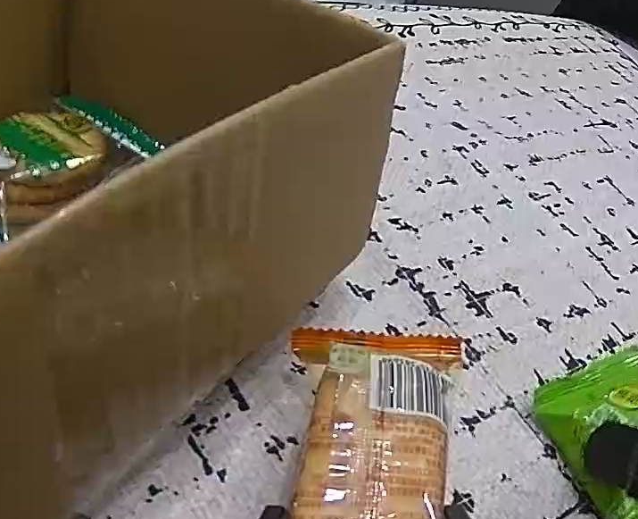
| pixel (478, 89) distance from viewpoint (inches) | 14.8 |
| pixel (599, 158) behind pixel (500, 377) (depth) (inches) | 5.0 |
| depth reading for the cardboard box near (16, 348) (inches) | 3.9 |
